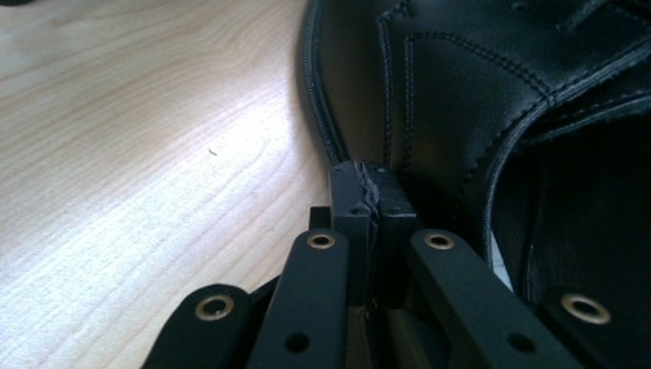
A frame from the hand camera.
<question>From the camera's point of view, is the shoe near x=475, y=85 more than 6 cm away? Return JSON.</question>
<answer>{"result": true}</answer>
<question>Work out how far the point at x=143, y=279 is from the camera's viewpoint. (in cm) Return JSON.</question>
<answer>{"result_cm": 12.2}</answer>
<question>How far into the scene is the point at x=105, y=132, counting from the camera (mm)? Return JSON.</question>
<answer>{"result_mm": 133}</answer>
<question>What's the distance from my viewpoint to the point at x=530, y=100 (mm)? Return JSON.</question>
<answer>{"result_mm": 78}</answer>
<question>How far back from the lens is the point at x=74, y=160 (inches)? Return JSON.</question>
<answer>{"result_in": 5.0}</answer>
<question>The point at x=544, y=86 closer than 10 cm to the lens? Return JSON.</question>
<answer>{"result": true}</answer>
